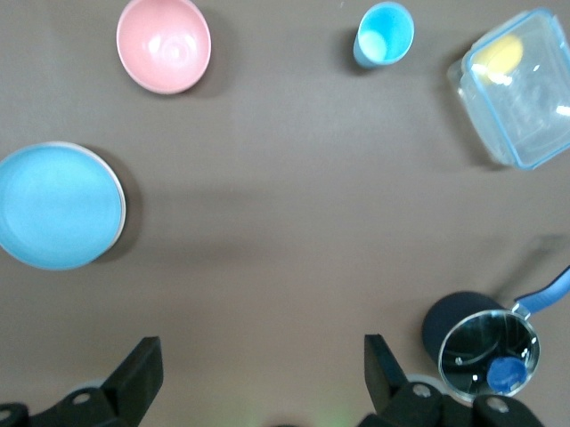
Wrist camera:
the blue plate at [58, 207] camera distance	0.570 metres.
viewer distance to the spot at [450, 99]	0.571 metres.
viewer distance to the spot at [93, 54]	0.547 metres.
the spot at [169, 387] observed depth	0.663 metres.
closer one (the spot at [528, 32], the spot at [205, 403])	The spot at [528, 32].
the spot at [412, 397] distance from viewpoint	0.101 metres.
measured distance the spot at [450, 99] to the spot at [205, 403]	0.718 metres.
the spot at [528, 32] to the blue plate at [58, 207] dist	0.778 metres.
